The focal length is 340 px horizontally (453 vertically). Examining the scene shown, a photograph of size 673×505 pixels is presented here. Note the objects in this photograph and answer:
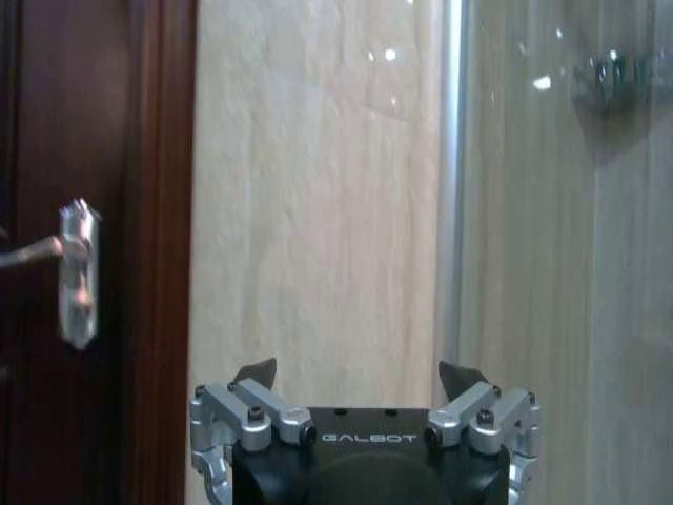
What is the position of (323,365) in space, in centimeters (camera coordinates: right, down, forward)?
(-2.4, 12.4, 52.0)

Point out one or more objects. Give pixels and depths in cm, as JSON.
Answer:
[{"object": "door handle", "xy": [78, 271], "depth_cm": 42.4}]

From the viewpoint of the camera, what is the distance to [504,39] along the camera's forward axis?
754 millimetres

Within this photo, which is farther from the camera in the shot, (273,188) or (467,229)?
(467,229)

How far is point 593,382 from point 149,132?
4.465 feet

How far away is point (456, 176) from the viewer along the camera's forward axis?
67.9 centimetres

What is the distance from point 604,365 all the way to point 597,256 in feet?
0.891

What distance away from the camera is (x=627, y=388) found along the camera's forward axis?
1073 millimetres

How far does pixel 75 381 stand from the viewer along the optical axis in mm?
432

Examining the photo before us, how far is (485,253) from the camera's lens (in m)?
0.714

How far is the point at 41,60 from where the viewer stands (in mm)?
418

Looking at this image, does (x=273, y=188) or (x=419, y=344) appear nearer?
(x=273, y=188)

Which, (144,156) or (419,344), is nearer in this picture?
(144,156)

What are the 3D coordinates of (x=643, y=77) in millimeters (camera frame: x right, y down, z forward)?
(918, -403, 1027)

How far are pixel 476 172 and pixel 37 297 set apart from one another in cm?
73.0

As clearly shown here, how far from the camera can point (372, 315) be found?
0.570m

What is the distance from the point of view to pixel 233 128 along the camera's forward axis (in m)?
0.442

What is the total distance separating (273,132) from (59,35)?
0.894ft
